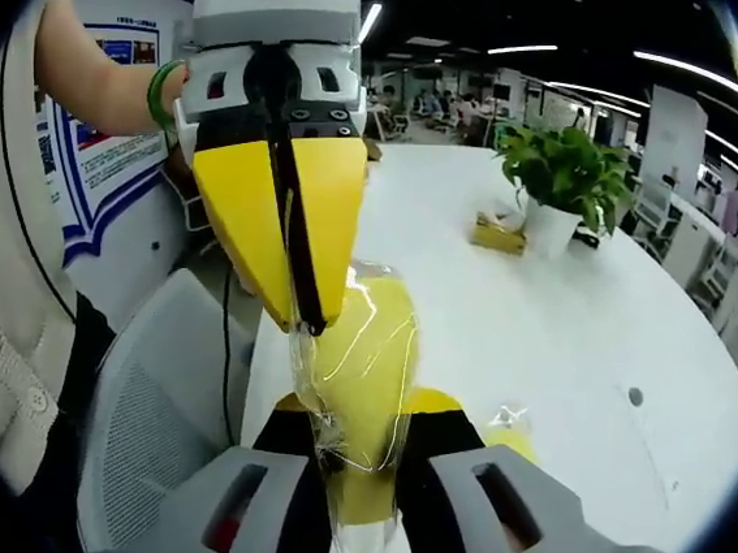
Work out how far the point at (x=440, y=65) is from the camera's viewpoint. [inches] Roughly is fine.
Approx. 164 in.
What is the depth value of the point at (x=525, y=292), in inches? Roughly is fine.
Approx. 19 in.
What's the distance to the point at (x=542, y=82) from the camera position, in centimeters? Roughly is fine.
Approx. 357 cm.
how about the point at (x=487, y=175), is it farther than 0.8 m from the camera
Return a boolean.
True
